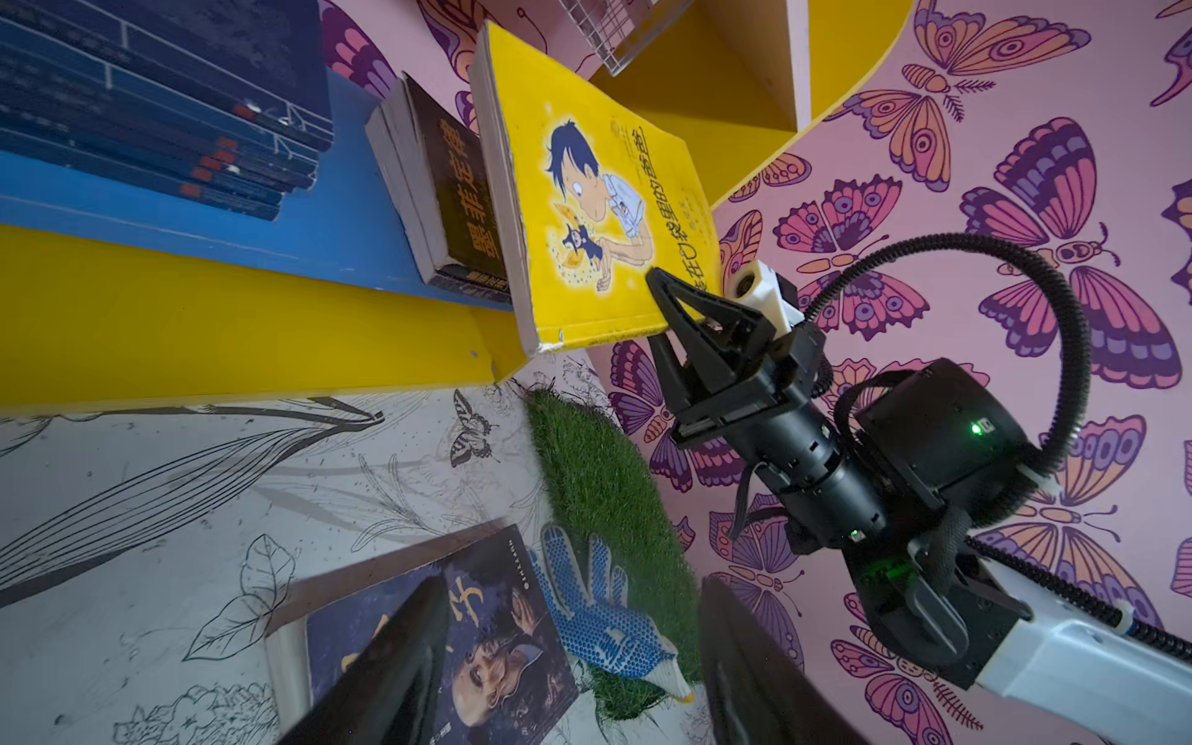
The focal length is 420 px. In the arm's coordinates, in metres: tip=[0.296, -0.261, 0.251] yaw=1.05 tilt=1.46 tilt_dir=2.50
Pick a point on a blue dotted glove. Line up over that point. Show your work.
Blue dotted glove: pixel (610, 634)
Spot straight below the gripper: below the image
Gap right in the image ≈ 0.264 m
Gap up in the image ≈ 0.132 m
Image right, in the arm's axes = (cos(yaw), sin(yaw)) = (cos(1.05), sin(1.05)) = (0.498, 0.867)
Image up, in the arm's axes = (-sin(yaw), cos(yaw)) = (-0.867, 0.498)
Move = gap right × image right + gap up × image up = 0.264 × (0.498, 0.867) + 0.132 × (-0.867, 0.498) = (0.017, 0.295) m
Target = tip + move = (0.296, -0.261) + (0.017, 0.295) = (0.313, 0.034) m
Distance to move = √(0.017² + 0.295²) = 0.295 m
Lined up already (within 0.02 m)? 0.295 ≥ 0.02, so no
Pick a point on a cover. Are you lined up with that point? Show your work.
Cover: pixel (506, 694)
Spot straight below the gripper: below the image
Gap right in the image ≈ 0.171 m
Gap up in the image ≈ 0.074 m
Image right, in the arm's axes = (cos(yaw), sin(yaw)) = (cos(1.05), sin(1.05)) = (0.498, 0.867)
Image up, in the arm's axes = (-sin(yaw), cos(yaw)) = (-0.867, 0.498)
Move = gap right × image right + gap up × image up = 0.171 × (0.498, 0.867) + 0.074 × (-0.867, 0.498) = (0.021, 0.185) m
Target = tip + move = (0.296, -0.261) + (0.021, 0.185) = (0.317, -0.076) m
Distance to move = √(0.021² + 0.185²) = 0.186 m
Lined up (within 0.02 m)? 0.186 ≥ 0.02, so no
